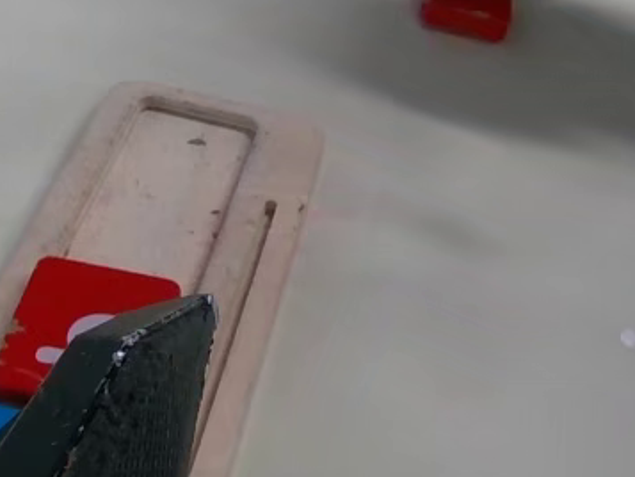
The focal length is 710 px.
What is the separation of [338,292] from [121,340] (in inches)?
3.82

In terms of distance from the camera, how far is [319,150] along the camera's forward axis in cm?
19.6

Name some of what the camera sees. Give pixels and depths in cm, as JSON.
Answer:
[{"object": "wooden tray", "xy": [207, 223], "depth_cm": 18.0}]

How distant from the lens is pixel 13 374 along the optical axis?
0.15m

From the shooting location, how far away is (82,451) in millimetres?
65

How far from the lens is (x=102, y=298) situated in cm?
15.7

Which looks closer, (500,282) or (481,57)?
(500,282)

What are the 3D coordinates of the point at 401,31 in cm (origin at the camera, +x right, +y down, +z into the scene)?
(2.8, -6.8, 23.1)

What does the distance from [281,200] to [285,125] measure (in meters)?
0.03

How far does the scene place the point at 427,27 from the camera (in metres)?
0.23

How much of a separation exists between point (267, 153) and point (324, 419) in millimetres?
76

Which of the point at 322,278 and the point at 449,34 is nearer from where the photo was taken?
the point at 322,278

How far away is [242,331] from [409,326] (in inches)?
1.54

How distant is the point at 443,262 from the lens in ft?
0.59

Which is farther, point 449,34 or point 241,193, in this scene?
point 449,34

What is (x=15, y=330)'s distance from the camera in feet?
0.50

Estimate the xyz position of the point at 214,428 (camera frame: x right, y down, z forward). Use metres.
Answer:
(-0.021, 0.039, 0.146)

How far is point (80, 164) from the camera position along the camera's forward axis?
0.19m
